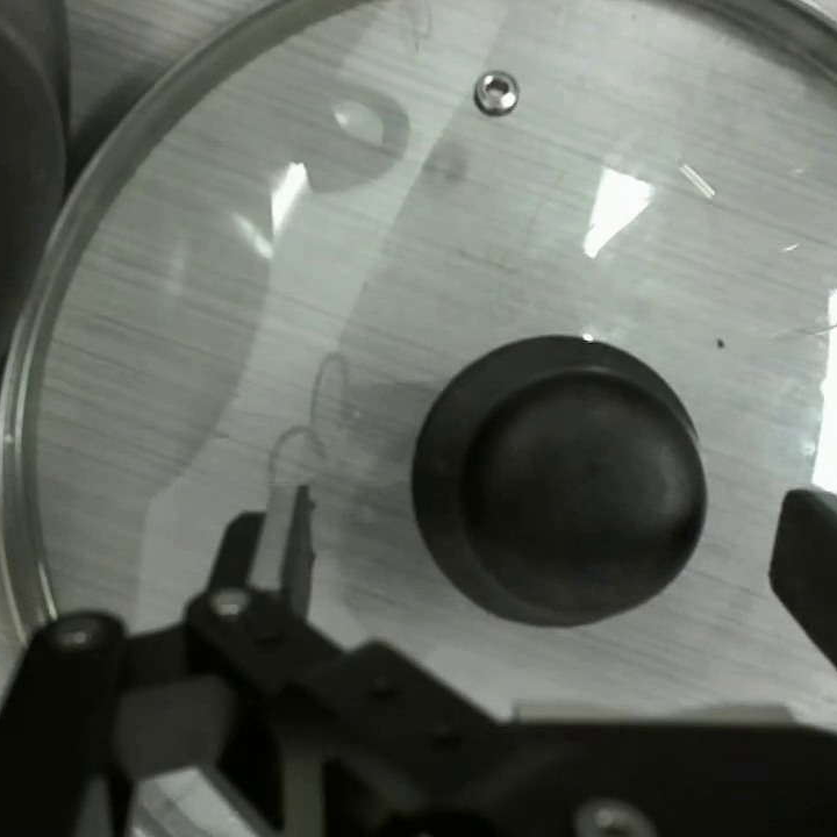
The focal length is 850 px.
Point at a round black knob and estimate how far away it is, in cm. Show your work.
Position in the image: (560, 489)
Edges: (415, 511), (697, 451)
Size in the image = sqrt((697 - 415)^2 + (511 - 451)^2) = 288 px
Actual size: about 6.0 cm
Distance from the camera = focal length * actual size / size in the image = 850 * 6.0 / 288 = 17.7 cm
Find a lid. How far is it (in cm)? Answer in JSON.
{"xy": [550, 274], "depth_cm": 20.8}
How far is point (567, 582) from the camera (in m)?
0.173
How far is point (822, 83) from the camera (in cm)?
20.6
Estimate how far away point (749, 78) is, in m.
0.206
